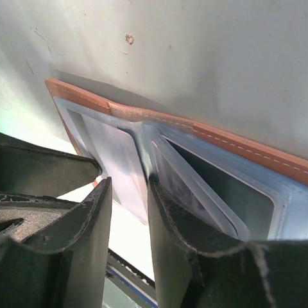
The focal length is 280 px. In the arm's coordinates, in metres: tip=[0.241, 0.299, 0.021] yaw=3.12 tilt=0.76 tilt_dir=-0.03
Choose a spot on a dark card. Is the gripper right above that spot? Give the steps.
Dark card: pixel (217, 186)
Where the gripper would land: (139, 176)
Error right in the picture ≈ 0.041 m
Error up in the picture ≈ 0.035 m (measured parallel to the ground, though from here the point appears below the landing spot)
Picture right, in the arm's axes = (cos(yaw), sin(yaw)) = (cos(3.12), sin(3.12)) = (-1.000, 0.022)
Picture up, in the arm's axes = (-sin(yaw), cos(yaw)) = (-0.022, -1.000)
Move = error right * picture right + error up * picture up = 0.041 * (-1.000, 0.022) + 0.035 * (-0.022, -1.000) = (-0.042, -0.034) m
New position = tip + move = (0.241, 0.299) + (-0.042, -0.034) = (0.199, 0.265) m
Distance to move = sqrt((-0.042)^2 + (-0.034)^2) = 0.054 m
Lined up (within 0.02 m)? 0.054 >= 0.02, so no
